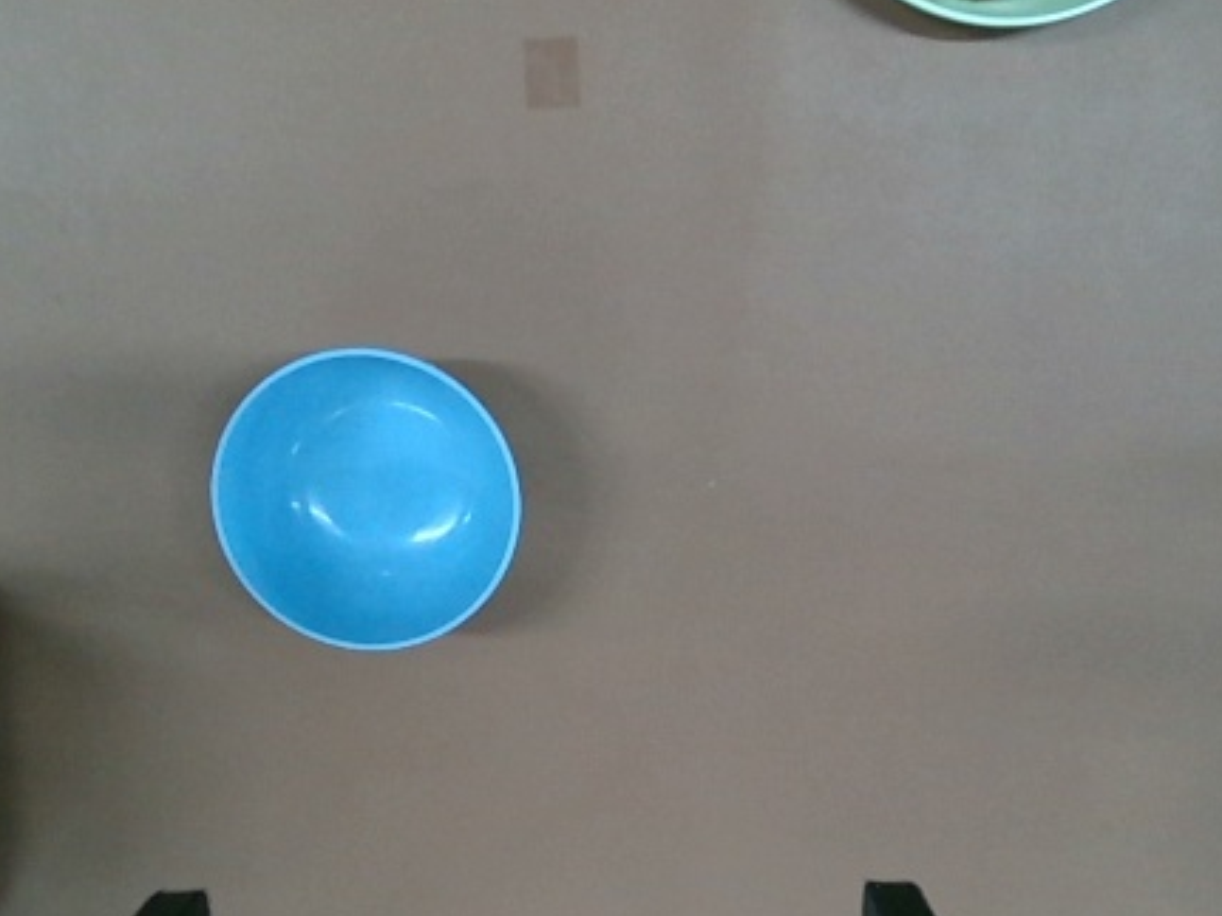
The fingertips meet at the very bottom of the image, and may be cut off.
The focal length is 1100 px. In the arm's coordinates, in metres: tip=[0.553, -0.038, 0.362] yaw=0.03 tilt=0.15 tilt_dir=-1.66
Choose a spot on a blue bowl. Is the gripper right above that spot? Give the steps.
Blue bowl: at (367, 492)
Spot straight below the gripper: (604, 436)
Offset right in the picture ~ -0.114 m
Offset up in the picture ~ -0.023 m
Picture right, in the arm's axes = (cos(yaw), sin(yaw)) = (cos(0.03), sin(0.03)) = (1.000, 0.030)
Picture up, in the arm's axes = (-sin(yaw), cos(yaw)) = (-0.030, 1.000)
Move = offset right * picture right + offset up * picture up = -0.114 * (1.000, 0.030) + (-0.023) * (-0.030, 1.000) = (-0.113, -0.026) m
New position = tip + move = (0.553, -0.038) + (-0.113, -0.026) = (0.440, -0.064) m
Distance to move = sqrt((-0.113)**2 + (-0.026)**2) = 0.116 m
Lined up (within 0.02 m)? 0.116 >= 0.02, so no
